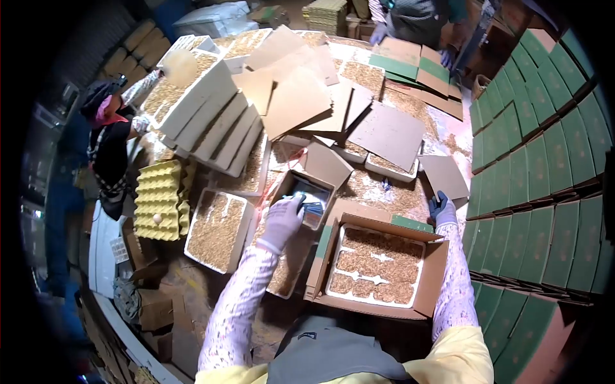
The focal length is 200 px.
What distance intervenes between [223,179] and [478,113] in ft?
3.99

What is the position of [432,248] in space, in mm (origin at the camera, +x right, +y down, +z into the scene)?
(306, 147, 468)

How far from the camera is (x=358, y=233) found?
18.71 inches

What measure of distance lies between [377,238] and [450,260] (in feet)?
0.64

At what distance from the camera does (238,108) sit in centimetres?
52.8

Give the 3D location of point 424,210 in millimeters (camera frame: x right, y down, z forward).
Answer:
(393, 59, 679)

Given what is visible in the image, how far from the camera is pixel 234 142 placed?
575 millimetres

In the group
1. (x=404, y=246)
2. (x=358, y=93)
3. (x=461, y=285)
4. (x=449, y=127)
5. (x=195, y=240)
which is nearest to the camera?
(x=461, y=285)

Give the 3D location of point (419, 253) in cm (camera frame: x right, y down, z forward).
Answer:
(26.1, 15.6, 46.7)

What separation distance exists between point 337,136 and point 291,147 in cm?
22.1

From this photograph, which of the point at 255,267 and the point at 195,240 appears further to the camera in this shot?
the point at 195,240

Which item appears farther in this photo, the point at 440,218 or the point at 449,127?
the point at 449,127

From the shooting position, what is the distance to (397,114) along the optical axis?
65.6 cm

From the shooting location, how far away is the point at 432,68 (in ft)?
2.40

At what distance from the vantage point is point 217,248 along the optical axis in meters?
0.52

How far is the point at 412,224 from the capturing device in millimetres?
571

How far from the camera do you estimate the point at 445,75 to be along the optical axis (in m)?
0.75

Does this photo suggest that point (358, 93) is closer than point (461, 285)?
No

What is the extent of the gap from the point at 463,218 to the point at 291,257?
0.70 metres

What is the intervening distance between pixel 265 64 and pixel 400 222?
0.77 meters

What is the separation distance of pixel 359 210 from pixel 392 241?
15.4cm

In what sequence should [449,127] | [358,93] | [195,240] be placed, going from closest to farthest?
[195,240], [358,93], [449,127]

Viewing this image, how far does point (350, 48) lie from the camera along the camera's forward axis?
2.861 ft
